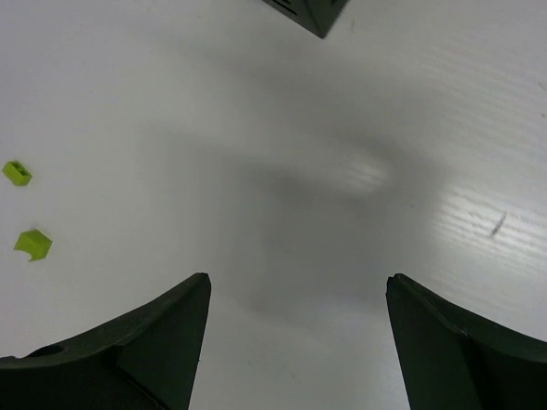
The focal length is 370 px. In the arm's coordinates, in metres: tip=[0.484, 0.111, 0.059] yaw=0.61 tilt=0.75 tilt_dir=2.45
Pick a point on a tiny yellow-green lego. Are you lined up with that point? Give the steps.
Tiny yellow-green lego: at (32, 242)
Spot straight below the gripper: (327, 247)
Gap right in the picture ≈ -0.210 m
Gap up in the picture ≈ -0.003 m
Picture right, in the arm's axes = (cos(yaw), sin(yaw)) = (cos(0.61), sin(0.61)) = (0.820, 0.573)
Picture up, in the arm's axes = (-sin(yaw), cos(yaw)) = (-0.573, 0.820)
Move = gap right * picture right + gap up * picture up = -0.210 * (0.820, 0.573) + (-0.003) * (-0.573, 0.820) = (-0.170, -0.123) m
Target = tip + move = (0.484, 0.111) + (-0.170, -0.123) = (0.314, -0.012) m
Length of the move = sqrt((-0.170)^2 + (-0.123)^2) = 0.210 m
Lined up (within 0.02 m)? 0.210 >= 0.02, so no
